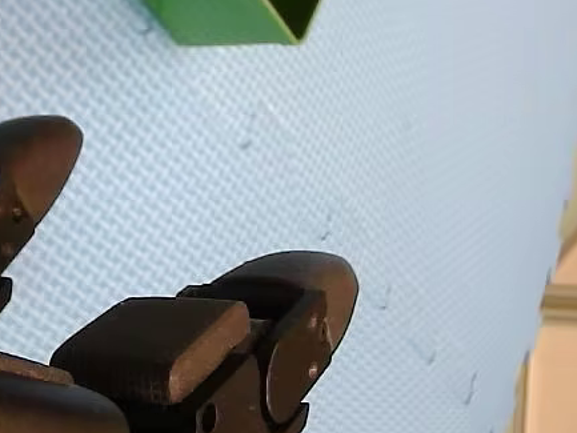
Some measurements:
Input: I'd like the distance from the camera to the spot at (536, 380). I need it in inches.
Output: 45.4 inches.
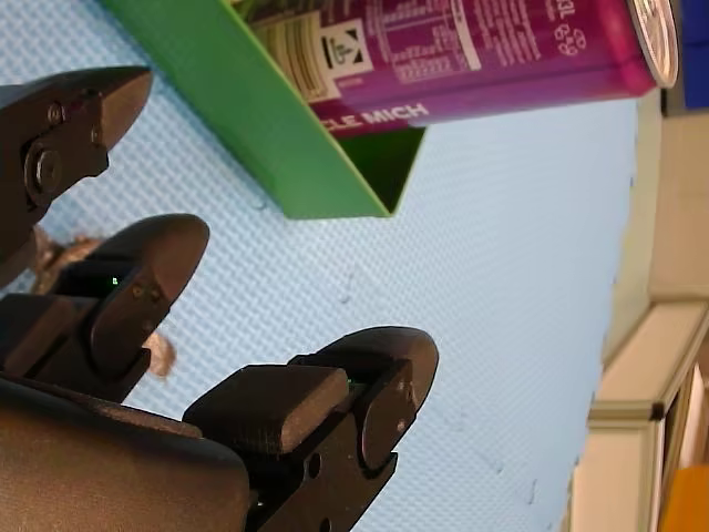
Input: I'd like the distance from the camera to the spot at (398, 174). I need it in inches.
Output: 10.4 inches.
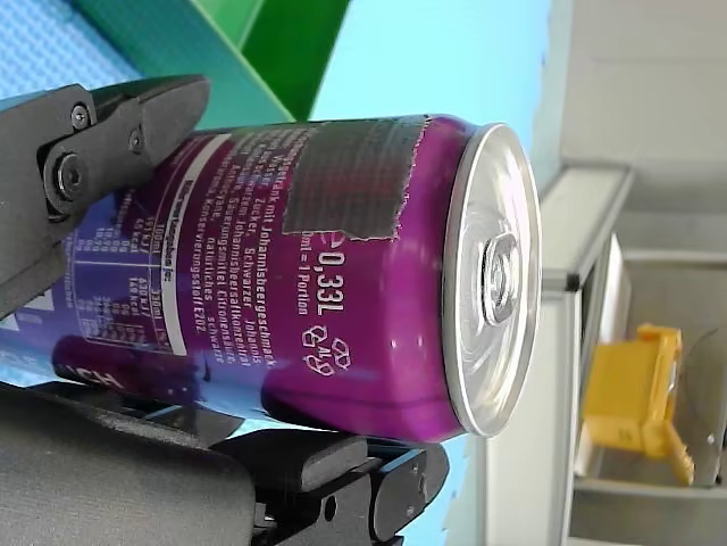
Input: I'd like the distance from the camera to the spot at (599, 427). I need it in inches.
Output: 49.7 inches.
